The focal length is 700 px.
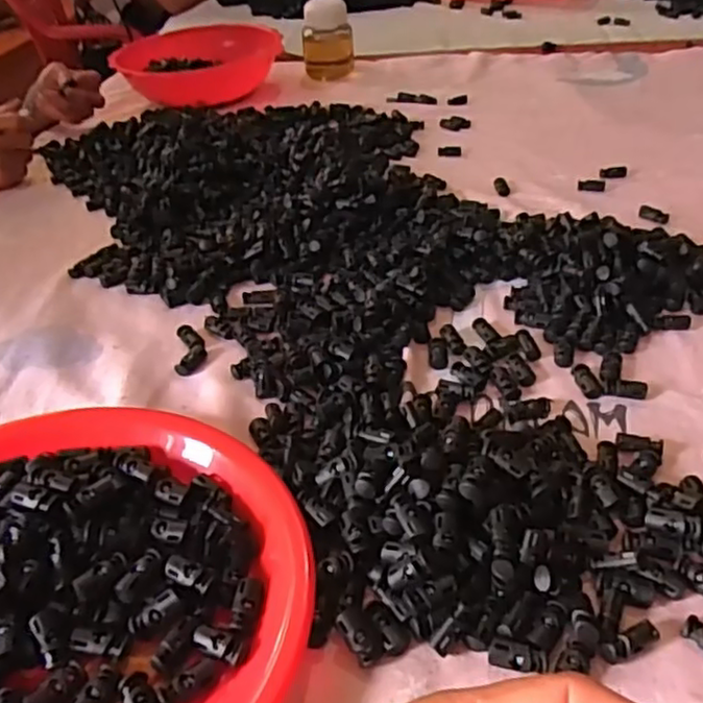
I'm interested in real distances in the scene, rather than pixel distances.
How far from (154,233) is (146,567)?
1.242ft

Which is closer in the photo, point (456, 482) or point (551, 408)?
point (456, 482)

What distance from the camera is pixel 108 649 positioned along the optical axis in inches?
12.95

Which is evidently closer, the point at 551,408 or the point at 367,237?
the point at 551,408

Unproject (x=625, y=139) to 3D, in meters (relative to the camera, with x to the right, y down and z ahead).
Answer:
(0.311, -0.241, 0.789)

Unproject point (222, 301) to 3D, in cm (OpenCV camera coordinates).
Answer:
(-10.6, -4.1, 57.3)

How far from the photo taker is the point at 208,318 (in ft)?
1.825

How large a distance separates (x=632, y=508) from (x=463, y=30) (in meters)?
0.970

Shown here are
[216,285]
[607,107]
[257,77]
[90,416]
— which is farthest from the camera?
[257,77]

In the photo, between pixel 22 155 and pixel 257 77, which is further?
pixel 257 77

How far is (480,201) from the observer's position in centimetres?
69.0

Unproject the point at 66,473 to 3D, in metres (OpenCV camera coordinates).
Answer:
(-0.162, 0.069, 0.396)

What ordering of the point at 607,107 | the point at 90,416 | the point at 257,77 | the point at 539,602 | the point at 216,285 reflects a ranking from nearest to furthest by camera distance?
the point at 539,602
the point at 90,416
the point at 216,285
the point at 607,107
the point at 257,77

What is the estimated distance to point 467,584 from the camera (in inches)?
13.91

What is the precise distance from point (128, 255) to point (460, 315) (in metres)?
0.306

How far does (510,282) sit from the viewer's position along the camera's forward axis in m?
0.578

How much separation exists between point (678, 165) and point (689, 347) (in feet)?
1.038

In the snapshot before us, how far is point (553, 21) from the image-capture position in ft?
3.812

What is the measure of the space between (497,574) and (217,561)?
145 mm

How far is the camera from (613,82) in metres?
0.925

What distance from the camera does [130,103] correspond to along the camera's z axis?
1025 millimetres

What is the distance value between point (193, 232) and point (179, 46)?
1.609ft

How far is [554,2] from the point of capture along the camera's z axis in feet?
4.057
